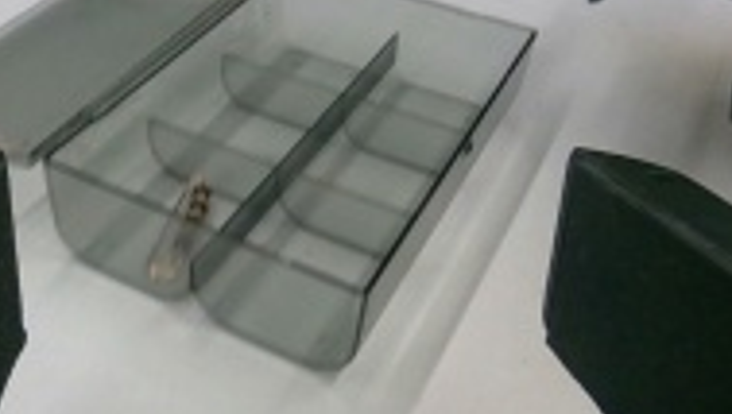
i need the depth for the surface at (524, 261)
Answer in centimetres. 33.7 centimetres or so.
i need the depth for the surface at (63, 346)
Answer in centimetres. 27.5 centimetres or so.
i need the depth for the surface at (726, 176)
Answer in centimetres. 39.2 centimetres or so.
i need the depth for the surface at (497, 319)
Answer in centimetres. 31.1 centimetres or so.
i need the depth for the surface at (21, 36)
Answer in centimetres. 41.0 centimetres or so.
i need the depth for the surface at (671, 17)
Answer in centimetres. 49.6 centimetres or so.
